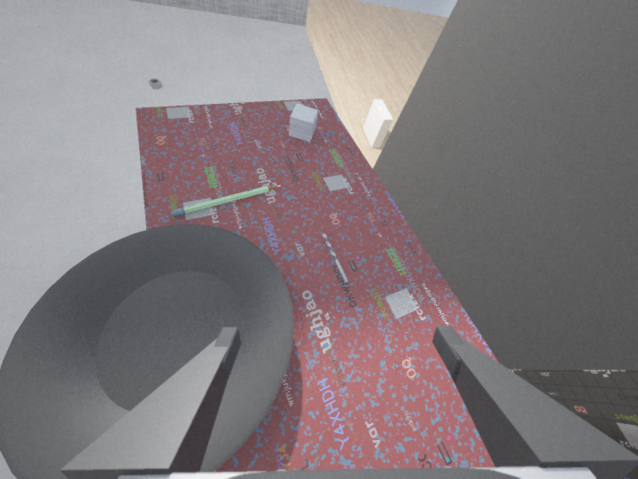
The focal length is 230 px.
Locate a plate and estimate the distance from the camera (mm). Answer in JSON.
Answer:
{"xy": [142, 341], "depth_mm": 167}

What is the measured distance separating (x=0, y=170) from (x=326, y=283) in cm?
32.7

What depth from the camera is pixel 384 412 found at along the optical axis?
176 mm

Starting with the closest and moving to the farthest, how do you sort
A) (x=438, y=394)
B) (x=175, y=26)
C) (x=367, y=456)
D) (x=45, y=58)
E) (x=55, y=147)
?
(x=367, y=456), (x=438, y=394), (x=55, y=147), (x=45, y=58), (x=175, y=26)

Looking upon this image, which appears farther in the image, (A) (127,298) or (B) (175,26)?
(B) (175,26)

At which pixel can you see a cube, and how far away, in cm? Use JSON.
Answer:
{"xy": [303, 122], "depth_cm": 29.0}

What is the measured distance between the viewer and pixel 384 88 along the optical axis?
7.621 feet

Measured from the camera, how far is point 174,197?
0.770 feet

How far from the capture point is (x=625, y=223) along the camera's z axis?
0.31m

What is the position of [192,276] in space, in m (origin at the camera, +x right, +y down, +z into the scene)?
(-0.108, 0.032, 0.196)

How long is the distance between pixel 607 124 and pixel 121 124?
64.0 cm

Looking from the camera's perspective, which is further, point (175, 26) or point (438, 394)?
point (175, 26)

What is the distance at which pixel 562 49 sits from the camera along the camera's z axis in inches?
14.10

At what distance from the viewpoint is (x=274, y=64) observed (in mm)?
398

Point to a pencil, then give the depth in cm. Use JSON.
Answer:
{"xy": [221, 200], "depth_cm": 23.5}

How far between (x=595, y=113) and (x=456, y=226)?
11.57 inches

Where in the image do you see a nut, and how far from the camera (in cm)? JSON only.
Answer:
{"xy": [155, 83], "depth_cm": 30.6}

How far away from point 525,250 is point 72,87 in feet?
2.45

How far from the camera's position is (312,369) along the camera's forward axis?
0.18 meters

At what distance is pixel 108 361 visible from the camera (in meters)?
0.16

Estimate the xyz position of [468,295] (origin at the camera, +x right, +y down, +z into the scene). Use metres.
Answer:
(0.369, 0.139, 0.564)
